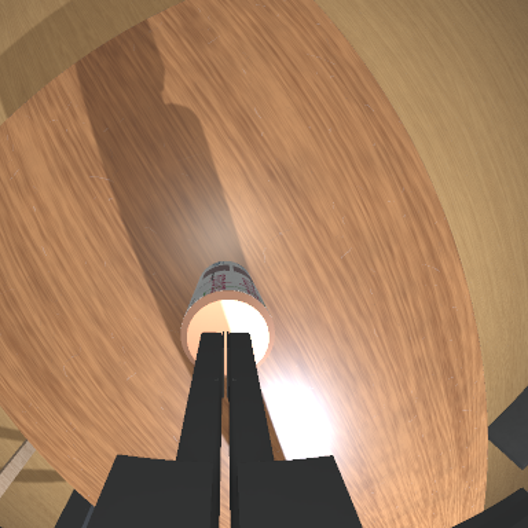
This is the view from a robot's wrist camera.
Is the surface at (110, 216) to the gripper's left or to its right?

left

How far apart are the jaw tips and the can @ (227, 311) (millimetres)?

34 mm

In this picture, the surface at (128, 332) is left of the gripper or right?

left

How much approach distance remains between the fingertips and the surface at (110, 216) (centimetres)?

16.7 cm

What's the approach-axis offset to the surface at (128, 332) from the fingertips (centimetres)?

16.4 cm

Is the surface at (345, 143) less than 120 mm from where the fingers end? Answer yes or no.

no

